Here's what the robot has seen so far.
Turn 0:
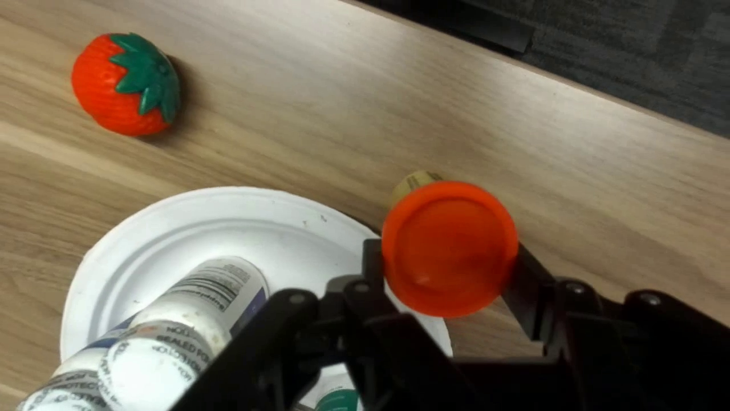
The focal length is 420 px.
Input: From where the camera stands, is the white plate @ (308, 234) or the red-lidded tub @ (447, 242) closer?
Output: Of the white plate @ (308, 234) and the red-lidded tub @ (447, 242), the camera is closer to the red-lidded tub.
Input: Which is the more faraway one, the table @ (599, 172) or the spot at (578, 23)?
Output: For the table @ (599, 172) versus the spot at (578, 23), the deeper object is the spot at (578, 23).
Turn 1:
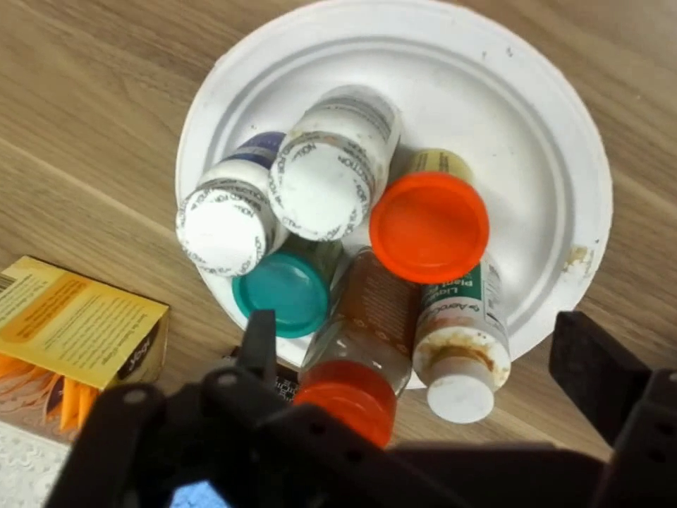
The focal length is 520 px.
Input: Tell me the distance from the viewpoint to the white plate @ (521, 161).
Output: Seen from the camera, the white plate @ (521, 161) lies at a depth of 25.2 cm.
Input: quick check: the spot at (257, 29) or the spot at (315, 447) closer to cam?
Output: Depth-wise, of the spot at (257, 29) and the spot at (315, 447), the nearer is the spot at (315, 447).
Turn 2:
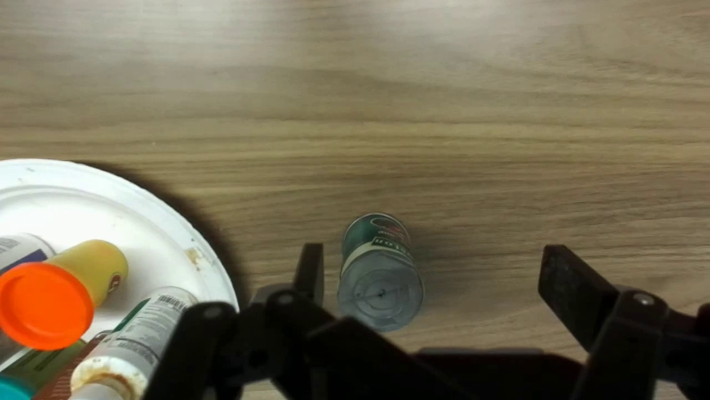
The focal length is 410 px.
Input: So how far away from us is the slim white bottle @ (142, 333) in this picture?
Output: The distance between the lens and the slim white bottle @ (142, 333) is 22.5 cm.
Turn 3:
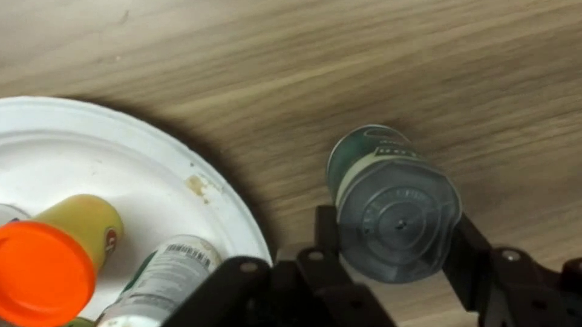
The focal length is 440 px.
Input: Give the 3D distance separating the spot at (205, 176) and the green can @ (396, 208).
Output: The distance of the spot at (205, 176) from the green can @ (396, 208) is about 10.3 cm.
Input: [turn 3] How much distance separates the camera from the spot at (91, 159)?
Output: Seen from the camera, the spot at (91, 159) lies at a depth of 23.4 cm.
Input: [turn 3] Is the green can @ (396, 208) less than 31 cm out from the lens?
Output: yes
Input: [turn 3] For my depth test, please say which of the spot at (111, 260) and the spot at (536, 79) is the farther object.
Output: Comparing the spot at (536, 79) and the spot at (111, 260), the more distant object is the spot at (111, 260).
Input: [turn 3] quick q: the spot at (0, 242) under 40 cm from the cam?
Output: yes
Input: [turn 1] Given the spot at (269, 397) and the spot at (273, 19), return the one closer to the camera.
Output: Comparing how far the spot at (269, 397) and the spot at (273, 19) are from the camera, the nearer is the spot at (269, 397).
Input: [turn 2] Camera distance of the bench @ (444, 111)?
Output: Seen from the camera, the bench @ (444, 111) lies at a depth of 24.4 cm.
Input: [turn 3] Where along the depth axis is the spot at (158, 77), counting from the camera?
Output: The spot at (158, 77) appears at a camera distance of 22.3 cm.
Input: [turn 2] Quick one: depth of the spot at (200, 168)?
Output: The depth at the spot at (200, 168) is 25.4 cm.
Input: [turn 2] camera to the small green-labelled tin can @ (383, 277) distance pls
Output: From the lens, the small green-labelled tin can @ (383, 277) is about 20.5 cm away.
